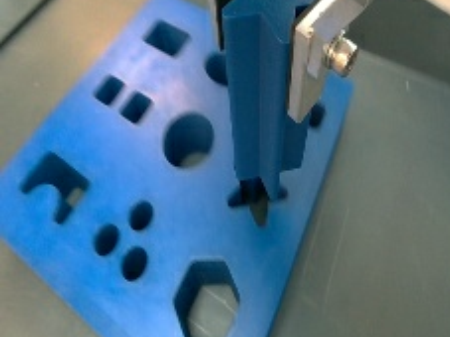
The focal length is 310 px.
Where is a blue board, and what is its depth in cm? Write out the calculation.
Location: (117, 201)
Opposite edges: (42, 127), (294, 254)
Apparent size = sqrt((294 - 42)**2 + (254 - 127)**2) = 282 px
Actual size ~ 22.2 cm
Distance = focal length * actual size / apparent size = 310 * 22.2 / 282 = 24.4 cm
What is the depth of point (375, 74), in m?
0.346
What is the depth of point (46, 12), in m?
0.402
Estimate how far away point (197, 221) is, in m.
0.223
